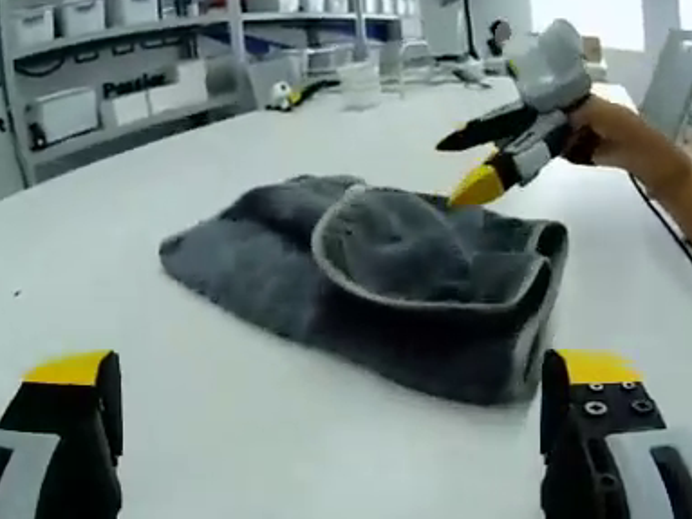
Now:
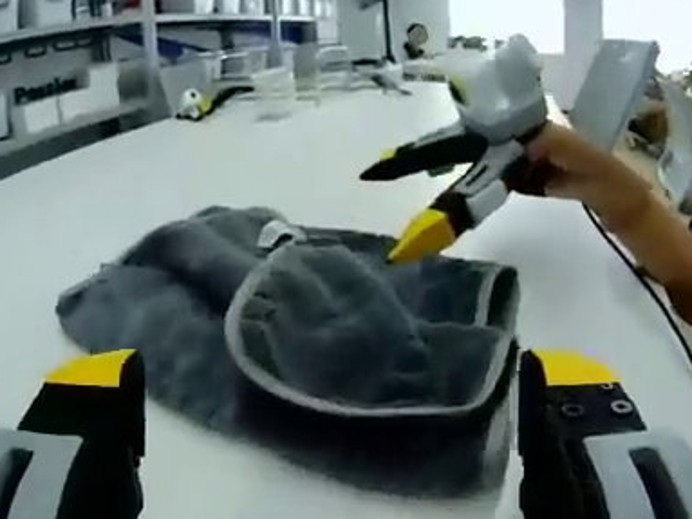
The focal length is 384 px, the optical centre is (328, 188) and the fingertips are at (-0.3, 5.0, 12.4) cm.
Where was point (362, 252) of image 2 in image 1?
[430, 202]
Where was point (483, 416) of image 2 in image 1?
[516, 319]
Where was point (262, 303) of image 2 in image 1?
[342, 224]
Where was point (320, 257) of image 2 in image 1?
[392, 198]
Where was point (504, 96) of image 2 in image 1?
[551, 72]
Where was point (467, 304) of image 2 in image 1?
[518, 248]
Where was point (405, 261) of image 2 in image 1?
[462, 207]
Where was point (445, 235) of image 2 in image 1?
[495, 187]
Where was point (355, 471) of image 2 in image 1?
[404, 366]
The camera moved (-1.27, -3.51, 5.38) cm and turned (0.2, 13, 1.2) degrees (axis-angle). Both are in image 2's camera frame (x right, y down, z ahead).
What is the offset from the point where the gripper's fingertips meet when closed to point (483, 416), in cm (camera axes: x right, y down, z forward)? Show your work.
Match in image 1: (516, 319)
Lens distortion: too large to triangulate
Depth by eye ~ 14.1 cm
Right of the camera ~ 7.0 cm
Down from the camera ~ 10.3 cm
Offset = (right, down, depth) - fingertips = (7.0, 10.3, 14.1) - (-0.3, 5.0, 12.4) = (7.3, 5.3, 1.7) cm
Between the fingers? no
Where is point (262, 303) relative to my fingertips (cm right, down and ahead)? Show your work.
Match in image 1: (342, 224)
Lens distortion: too large to triangulate
Depth by eye ~ 18.9 cm
Right of the camera ~ -3.4 cm
Down from the camera ~ 5.9 cm
Offset = (right, down, depth) - fingertips = (-3.4, 5.9, 18.9) - (-0.3, 5.0, 12.4) = (-3.1, 0.9, 6.5) cm
Between the fingers? no
